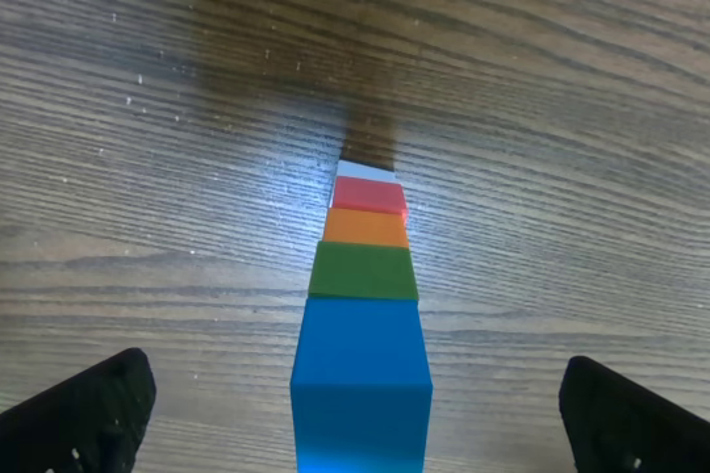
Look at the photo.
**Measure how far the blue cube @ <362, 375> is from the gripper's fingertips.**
1.3 cm

